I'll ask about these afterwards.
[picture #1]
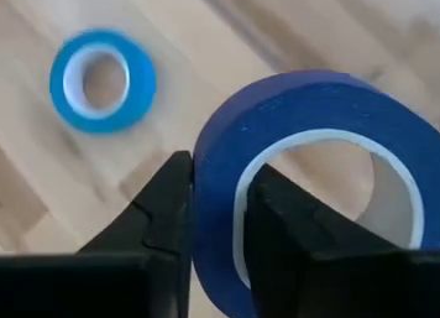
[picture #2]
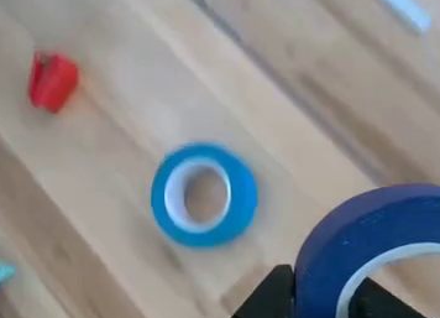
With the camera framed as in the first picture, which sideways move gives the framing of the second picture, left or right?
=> left
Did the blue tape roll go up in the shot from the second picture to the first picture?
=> yes
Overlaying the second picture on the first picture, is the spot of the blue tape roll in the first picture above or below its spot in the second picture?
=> above
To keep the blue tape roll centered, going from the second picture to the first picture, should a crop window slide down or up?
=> up
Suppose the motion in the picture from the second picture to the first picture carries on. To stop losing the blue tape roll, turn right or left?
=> left
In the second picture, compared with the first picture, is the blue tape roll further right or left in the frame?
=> right
